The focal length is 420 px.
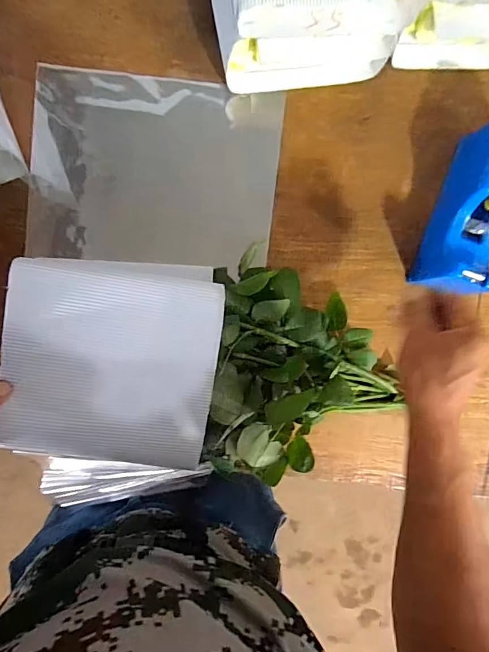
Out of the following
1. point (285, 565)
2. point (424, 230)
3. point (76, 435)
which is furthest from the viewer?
point (285, 565)

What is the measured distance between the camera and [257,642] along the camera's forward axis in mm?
326

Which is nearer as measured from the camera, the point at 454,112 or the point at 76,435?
the point at 76,435

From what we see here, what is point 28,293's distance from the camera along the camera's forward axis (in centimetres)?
38.2

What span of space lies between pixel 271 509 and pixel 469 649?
10.42 inches

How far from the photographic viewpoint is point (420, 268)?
0.546m

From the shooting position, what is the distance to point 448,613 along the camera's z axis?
0.338 meters

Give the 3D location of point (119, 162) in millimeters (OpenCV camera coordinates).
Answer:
(-199, -258, 660)

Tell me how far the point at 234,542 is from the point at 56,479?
1.246 feet

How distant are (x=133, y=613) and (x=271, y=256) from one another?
42.4 cm

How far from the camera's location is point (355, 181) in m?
0.566

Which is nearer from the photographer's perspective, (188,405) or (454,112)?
(188,405)

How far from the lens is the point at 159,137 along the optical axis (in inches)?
25.91

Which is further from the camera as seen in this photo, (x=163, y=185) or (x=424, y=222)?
(x=163, y=185)

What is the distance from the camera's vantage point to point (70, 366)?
0.404 meters

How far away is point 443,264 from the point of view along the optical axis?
0.507 m

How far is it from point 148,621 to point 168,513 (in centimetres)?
19.7

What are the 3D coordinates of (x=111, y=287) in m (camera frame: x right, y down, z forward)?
(-0.136, -0.039, 0.417)

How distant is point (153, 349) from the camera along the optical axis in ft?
1.447

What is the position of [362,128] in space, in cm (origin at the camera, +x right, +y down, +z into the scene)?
(15.1, -25.4, 55.9)

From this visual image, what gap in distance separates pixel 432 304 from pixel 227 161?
1.429 ft

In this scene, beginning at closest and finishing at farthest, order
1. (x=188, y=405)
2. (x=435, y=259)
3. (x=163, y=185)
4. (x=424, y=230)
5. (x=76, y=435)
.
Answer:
(x=76, y=435)
(x=188, y=405)
(x=435, y=259)
(x=424, y=230)
(x=163, y=185)

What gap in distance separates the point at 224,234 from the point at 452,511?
566mm
